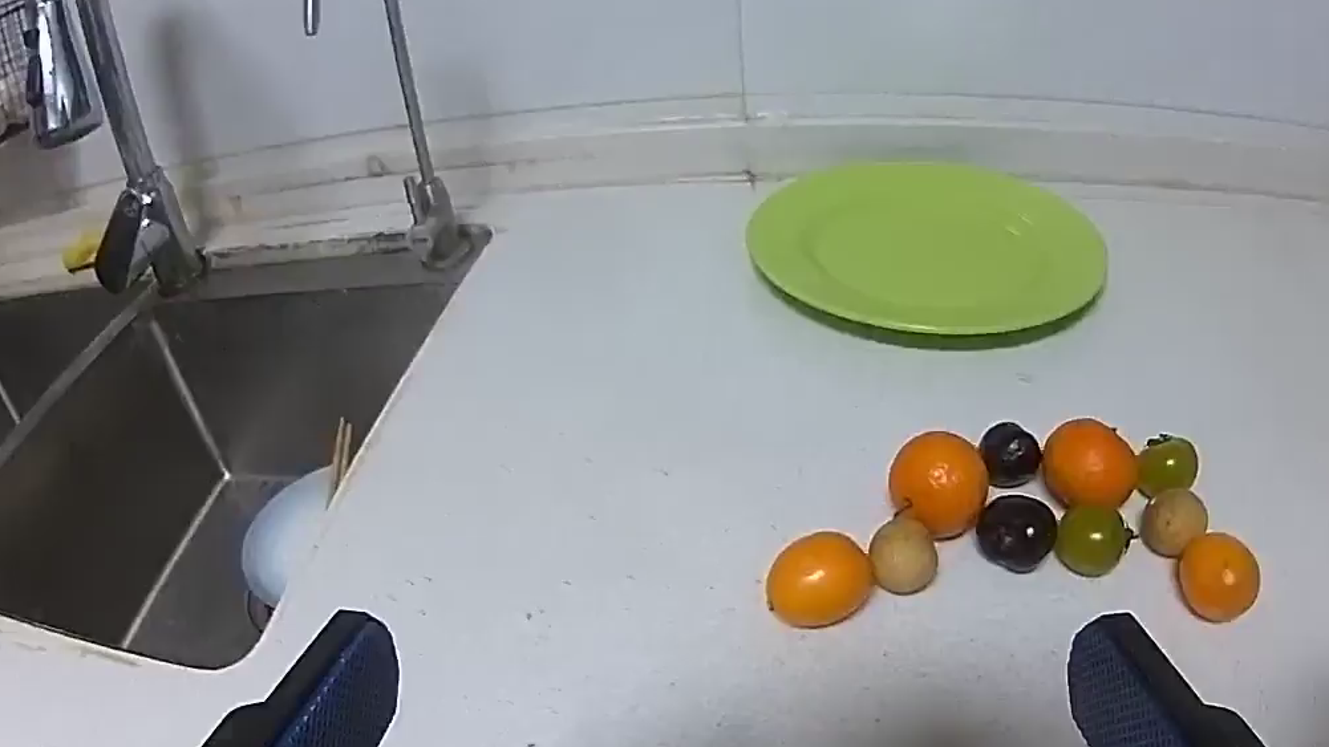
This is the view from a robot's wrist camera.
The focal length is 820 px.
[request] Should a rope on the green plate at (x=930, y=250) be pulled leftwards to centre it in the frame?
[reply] yes
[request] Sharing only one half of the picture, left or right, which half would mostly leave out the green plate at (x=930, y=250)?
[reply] left
